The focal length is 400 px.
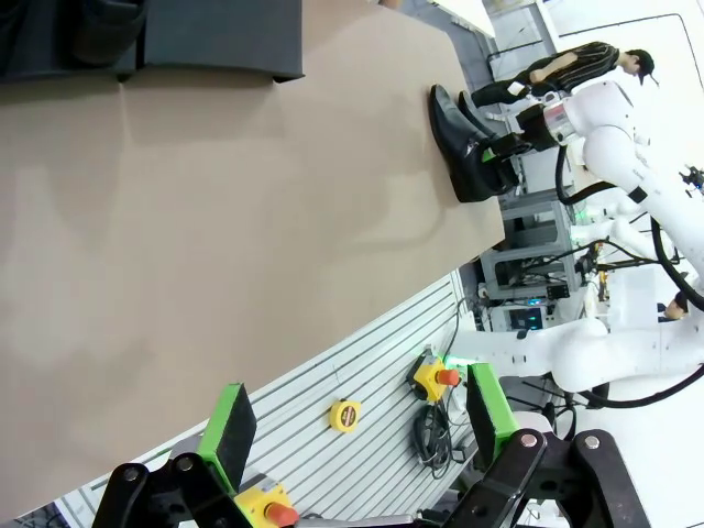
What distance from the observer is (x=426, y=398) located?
0.885 m

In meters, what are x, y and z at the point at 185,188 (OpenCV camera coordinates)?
(-0.183, -0.090, 0.405)

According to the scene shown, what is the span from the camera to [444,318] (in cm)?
102.1

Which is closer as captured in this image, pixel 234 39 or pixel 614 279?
pixel 234 39

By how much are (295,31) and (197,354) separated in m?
0.404

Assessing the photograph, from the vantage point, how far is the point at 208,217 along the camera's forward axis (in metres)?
0.424

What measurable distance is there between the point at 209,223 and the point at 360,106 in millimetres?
354

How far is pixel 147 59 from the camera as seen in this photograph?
31.2 centimetres

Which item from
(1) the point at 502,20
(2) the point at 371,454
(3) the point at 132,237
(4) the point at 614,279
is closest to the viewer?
(3) the point at 132,237

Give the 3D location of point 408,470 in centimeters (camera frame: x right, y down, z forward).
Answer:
(13.2, 47.1, 86.2)

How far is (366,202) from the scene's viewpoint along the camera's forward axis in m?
0.627

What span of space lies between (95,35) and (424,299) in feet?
2.833

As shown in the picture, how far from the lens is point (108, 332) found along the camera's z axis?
33.0cm

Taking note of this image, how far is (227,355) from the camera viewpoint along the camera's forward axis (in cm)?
42.6

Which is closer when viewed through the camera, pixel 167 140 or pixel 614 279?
pixel 167 140

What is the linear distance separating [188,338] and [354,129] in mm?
417

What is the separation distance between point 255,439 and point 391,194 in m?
0.466

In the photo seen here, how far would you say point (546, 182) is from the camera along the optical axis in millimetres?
3364

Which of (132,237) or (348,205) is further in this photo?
(348,205)

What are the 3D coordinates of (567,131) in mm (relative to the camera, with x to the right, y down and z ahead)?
(419, -274, 674)

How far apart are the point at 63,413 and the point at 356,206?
0.483 meters

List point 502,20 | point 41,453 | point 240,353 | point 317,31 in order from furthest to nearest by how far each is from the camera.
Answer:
point 502,20 → point 317,31 → point 240,353 → point 41,453

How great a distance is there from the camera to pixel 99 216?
0.333m
